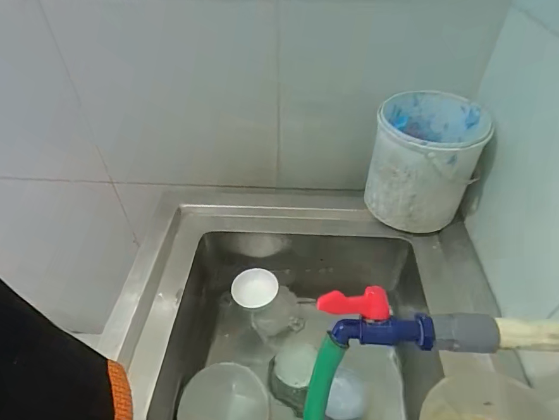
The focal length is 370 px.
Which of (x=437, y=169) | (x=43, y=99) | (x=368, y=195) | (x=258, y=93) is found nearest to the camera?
(x=43, y=99)

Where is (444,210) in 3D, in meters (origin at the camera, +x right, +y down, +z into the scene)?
(0.305, 0.001, 0.678)

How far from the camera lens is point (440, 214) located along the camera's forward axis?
0.68 meters

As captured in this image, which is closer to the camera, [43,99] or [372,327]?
[372,327]

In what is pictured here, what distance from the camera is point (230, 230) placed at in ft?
2.35

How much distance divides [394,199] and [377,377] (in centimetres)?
32.6

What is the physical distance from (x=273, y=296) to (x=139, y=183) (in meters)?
0.43

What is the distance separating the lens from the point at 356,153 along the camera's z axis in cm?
127.7

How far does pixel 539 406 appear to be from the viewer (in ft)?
1.23

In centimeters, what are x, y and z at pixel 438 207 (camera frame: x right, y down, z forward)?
(28.6, -0.4, 66.2)

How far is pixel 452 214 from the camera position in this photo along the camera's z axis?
2.289ft

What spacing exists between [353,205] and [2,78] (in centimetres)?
59.0

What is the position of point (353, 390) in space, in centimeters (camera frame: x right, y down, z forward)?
(13.7, 33.7, 68.6)

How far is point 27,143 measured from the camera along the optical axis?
511mm

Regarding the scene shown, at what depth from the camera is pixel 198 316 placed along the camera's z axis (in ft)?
2.38

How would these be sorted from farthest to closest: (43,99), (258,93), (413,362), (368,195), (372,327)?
(258,93)
(368,195)
(413,362)
(43,99)
(372,327)

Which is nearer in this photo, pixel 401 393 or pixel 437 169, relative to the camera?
pixel 437 169

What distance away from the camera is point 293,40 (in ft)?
2.26

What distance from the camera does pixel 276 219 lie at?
0.74 metres

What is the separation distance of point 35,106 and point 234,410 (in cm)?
56.7

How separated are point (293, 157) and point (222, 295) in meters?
0.51

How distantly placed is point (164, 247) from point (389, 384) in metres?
0.52

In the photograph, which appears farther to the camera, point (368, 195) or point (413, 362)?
point (368, 195)
